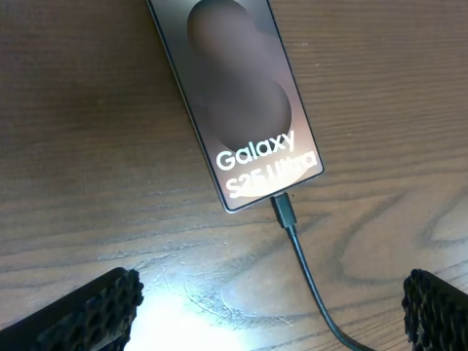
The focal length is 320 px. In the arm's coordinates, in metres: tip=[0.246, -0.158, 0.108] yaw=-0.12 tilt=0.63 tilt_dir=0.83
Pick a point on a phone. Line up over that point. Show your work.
Phone: at (218, 33)
Going straight down, the gripper lands at: (198, 235)
Offset right in the picture ≈ 0.009 m
Offset up in the picture ≈ 0.130 m
Picture right, in the arm's axes = (cos(yaw), sin(yaw)) = (cos(-0.12), sin(-0.12)) = (0.993, -0.120)
Picture up, in the arm's axes = (-sin(yaw), cos(yaw)) = (0.120, 0.993)
Move = offset right × picture right + offset up × picture up = 0.009 × (0.993, -0.120) + 0.130 × (0.120, 0.993) = (0.025, 0.128) m
Goal = tip + move = (0.246, -0.158) + (0.025, 0.128) = (0.271, -0.030) m
Length of the move = √(0.025² + 0.128²) = 0.130 m
Already lined up (within 0.02 m)? 0.130 ≥ 0.02, so no
